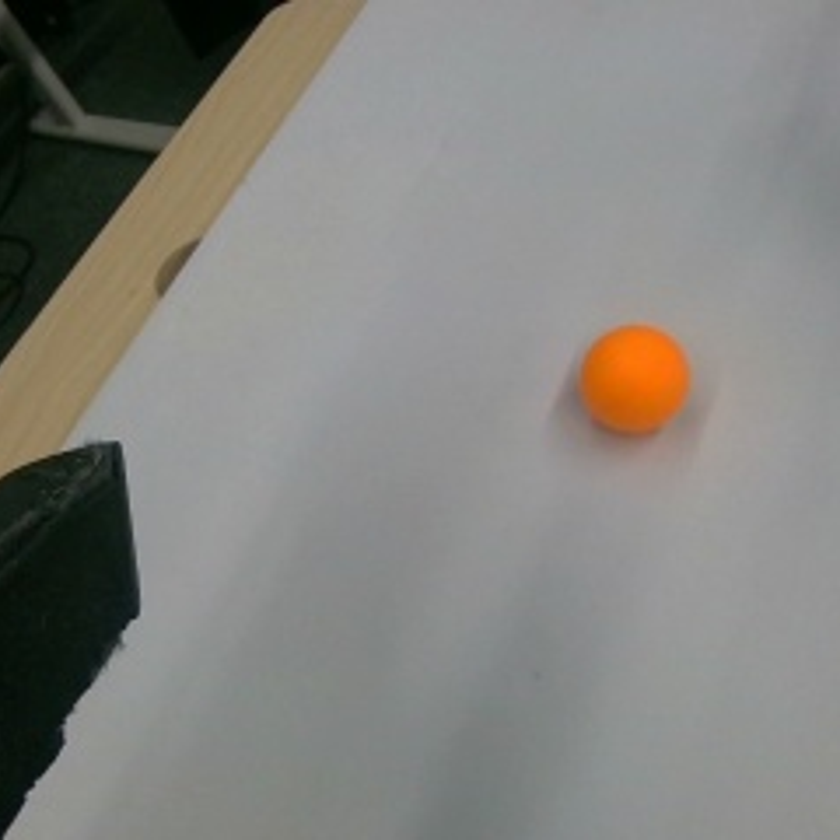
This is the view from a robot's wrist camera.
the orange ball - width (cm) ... 4
